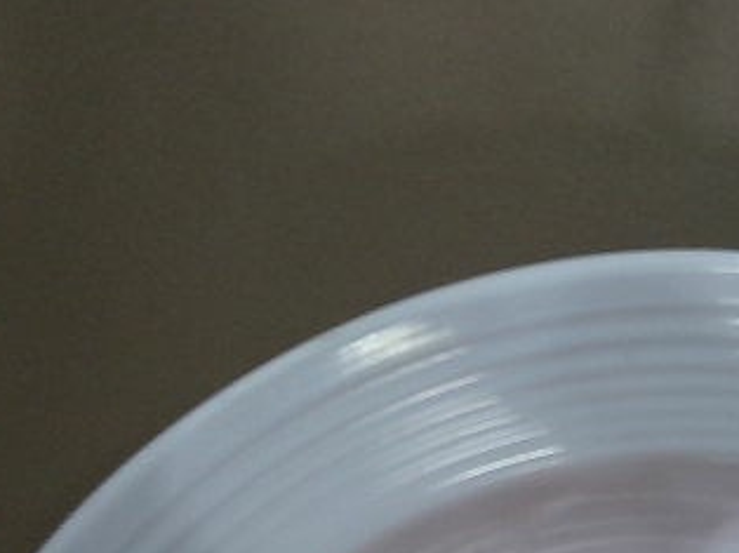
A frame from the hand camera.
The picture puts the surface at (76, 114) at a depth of 17.3 cm.
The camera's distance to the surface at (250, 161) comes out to 17.3 cm.
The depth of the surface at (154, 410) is 17.7 cm.
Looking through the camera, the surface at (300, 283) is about 17.5 cm away.
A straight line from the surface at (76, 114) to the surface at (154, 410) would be 4.7 cm long.
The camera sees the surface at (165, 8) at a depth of 17.1 cm.
